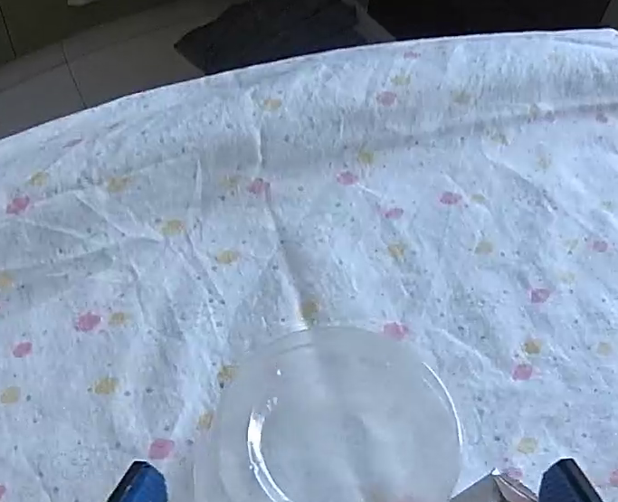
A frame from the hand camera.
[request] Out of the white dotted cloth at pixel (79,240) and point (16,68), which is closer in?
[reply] the white dotted cloth at pixel (79,240)
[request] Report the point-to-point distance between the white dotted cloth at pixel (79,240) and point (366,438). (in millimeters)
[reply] 137 mm
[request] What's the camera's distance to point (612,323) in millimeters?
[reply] 220 mm
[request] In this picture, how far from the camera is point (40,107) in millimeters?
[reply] 1246 mm
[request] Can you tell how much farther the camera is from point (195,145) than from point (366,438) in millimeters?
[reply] 40 mm
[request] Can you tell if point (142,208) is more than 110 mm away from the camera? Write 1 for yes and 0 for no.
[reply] 1
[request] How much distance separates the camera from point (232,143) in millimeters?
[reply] 232 mm
